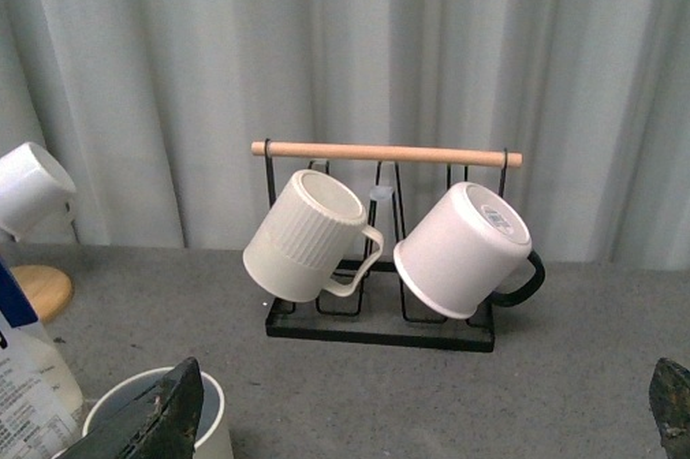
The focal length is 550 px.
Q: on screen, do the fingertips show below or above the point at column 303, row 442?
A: In the picture, the fingertips are above the point at column 303, row 442.
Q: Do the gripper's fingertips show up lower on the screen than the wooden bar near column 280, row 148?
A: Yes.
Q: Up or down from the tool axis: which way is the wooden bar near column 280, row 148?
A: It's down.
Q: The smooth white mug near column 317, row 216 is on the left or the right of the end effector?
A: The answer is left.
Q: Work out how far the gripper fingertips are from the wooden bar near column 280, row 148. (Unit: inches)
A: About 17.4 inches straight-line.
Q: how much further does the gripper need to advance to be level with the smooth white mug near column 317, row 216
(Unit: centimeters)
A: Approximately 32.5 centimeters.
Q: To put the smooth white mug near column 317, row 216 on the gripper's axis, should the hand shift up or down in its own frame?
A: It's down.
